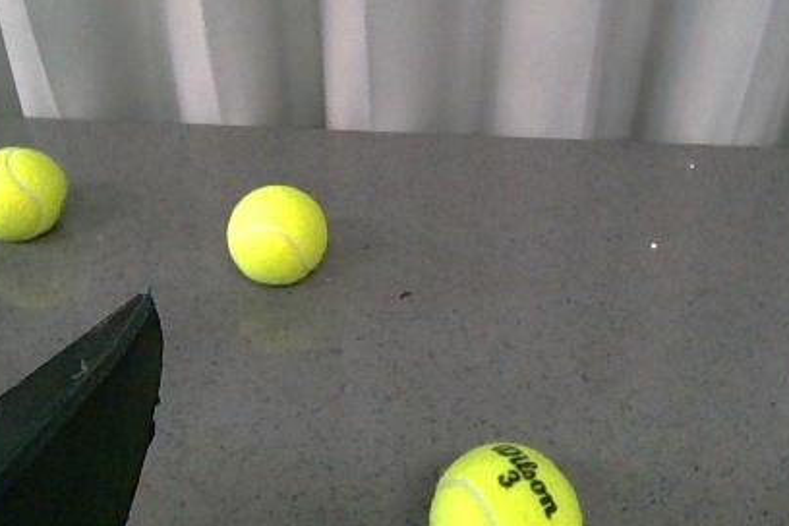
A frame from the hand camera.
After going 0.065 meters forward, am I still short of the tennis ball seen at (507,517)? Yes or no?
yes

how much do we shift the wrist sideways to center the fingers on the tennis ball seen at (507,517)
right by 3.3 centimeters

